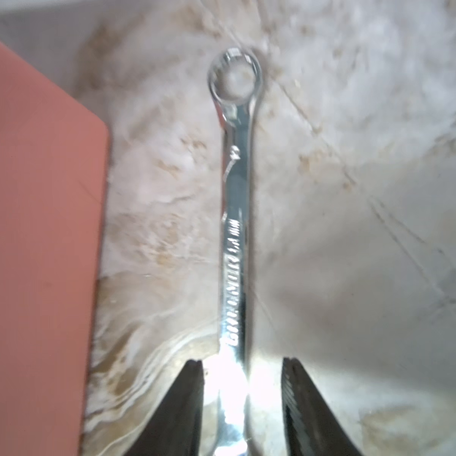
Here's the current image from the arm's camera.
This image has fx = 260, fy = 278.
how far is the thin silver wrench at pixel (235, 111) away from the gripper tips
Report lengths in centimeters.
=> 11.5 cm.
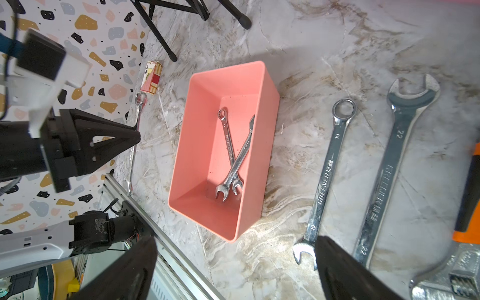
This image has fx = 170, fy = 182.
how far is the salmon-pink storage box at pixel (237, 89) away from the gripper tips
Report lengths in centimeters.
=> 27.2 cm.
